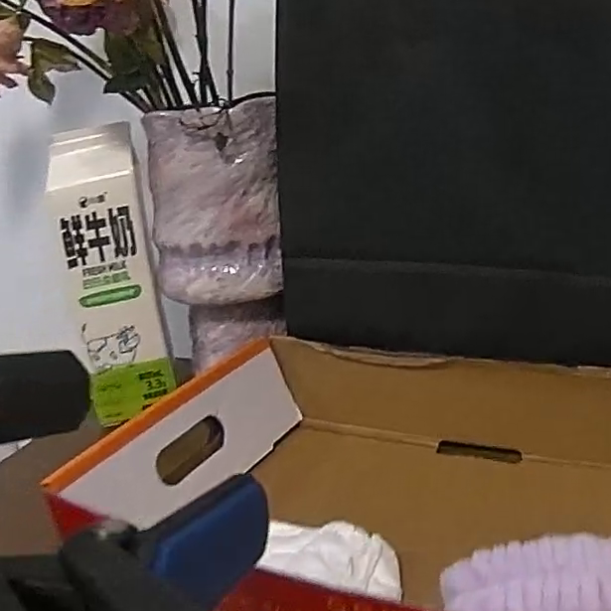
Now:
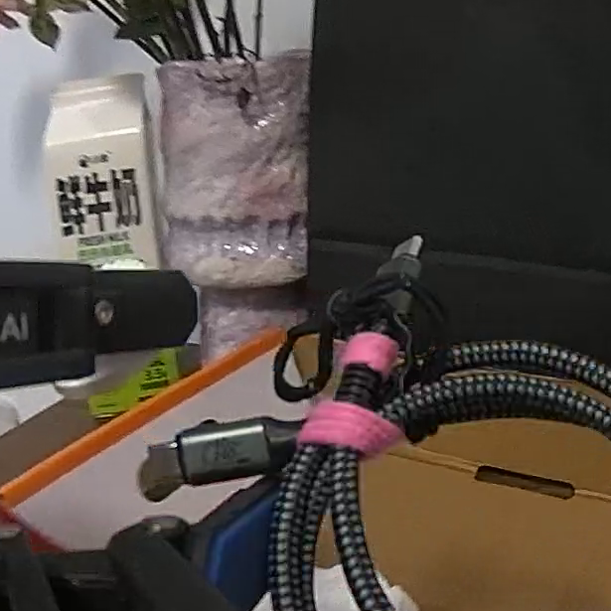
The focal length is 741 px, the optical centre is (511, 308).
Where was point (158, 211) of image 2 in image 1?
[150, 242]
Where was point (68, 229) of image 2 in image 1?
[72, 262]
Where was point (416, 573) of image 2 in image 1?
[390, 527]
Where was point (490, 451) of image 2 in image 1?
[448, 429]
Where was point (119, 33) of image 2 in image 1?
[107, 87]
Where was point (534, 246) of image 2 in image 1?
[473, 252]
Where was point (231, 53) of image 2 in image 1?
[208, 102]
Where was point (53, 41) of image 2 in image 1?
[49, 97]
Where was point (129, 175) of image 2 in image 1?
[124, 212]
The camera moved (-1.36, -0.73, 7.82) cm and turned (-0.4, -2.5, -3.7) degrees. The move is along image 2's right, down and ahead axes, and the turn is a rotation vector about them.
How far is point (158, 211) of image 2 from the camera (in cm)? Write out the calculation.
Same point in image 1: (150, 242)
Lens distortion: too large to triangulate
Depth by eye: about 45.5 cm
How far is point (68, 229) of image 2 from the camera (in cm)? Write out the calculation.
Same point in image 1: (72, 262)
Lens distortion: too large to triangulate
Depth by eye: about 42.6 cm
